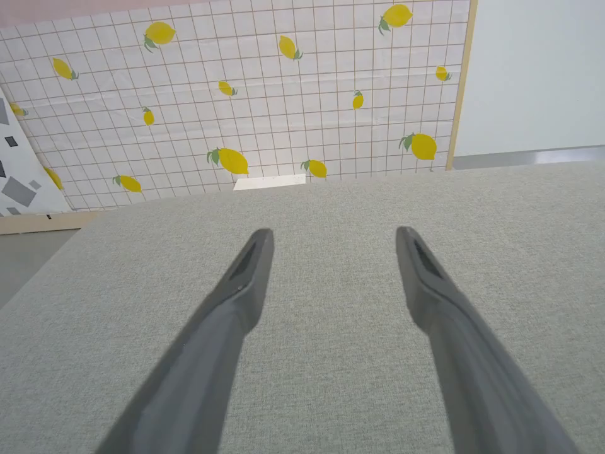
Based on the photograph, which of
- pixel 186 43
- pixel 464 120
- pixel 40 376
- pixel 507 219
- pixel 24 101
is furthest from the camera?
pixel 464 120

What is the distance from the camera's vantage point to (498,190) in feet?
1.268

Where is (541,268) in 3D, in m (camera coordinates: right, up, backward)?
(0.216, -0.038, -0.262)

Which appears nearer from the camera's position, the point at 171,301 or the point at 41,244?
the point at 171,301

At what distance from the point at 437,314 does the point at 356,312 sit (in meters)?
0.183

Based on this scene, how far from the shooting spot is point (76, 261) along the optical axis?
37.7 centimetres

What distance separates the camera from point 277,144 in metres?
0.942

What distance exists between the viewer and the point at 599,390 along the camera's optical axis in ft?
0.593

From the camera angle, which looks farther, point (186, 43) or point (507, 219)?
point (186, 43)

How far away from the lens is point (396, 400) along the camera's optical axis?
0.639 ft

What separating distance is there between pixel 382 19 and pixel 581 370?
2.750 feet

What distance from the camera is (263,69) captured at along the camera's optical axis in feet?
2.683

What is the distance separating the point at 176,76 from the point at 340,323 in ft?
2.779

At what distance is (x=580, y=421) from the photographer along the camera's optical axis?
6.71 inches

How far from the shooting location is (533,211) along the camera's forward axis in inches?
13.13

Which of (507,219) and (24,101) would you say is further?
(24,101)

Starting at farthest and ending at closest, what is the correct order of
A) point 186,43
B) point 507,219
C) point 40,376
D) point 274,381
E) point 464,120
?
point 464,120
point 186,43
point 507,219
point 40,376
point 274,381

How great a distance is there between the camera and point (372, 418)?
0.621 feet

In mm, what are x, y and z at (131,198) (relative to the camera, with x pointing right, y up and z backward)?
(-569, 97, -1048)

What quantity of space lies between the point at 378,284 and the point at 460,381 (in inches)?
8.43

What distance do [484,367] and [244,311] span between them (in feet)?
0.184

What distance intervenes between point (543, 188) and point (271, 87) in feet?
2.308

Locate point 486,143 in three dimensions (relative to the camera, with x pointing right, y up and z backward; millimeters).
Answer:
(706, 321, -1119)
